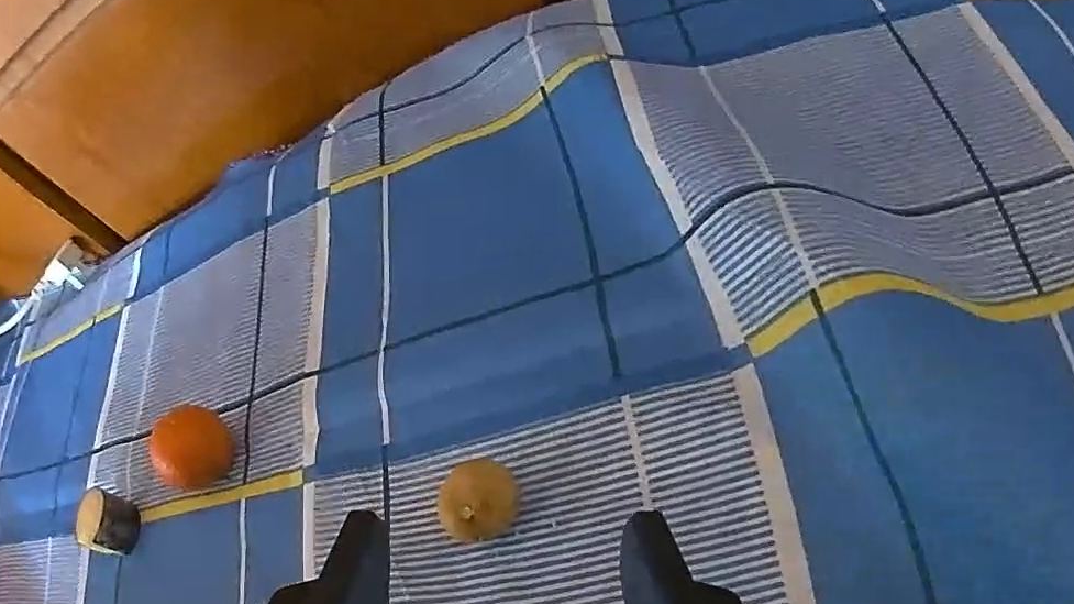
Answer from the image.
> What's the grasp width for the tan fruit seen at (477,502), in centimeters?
Around 2.7 cm across.
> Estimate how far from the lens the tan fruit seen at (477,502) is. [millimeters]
Looks like 203 mm.
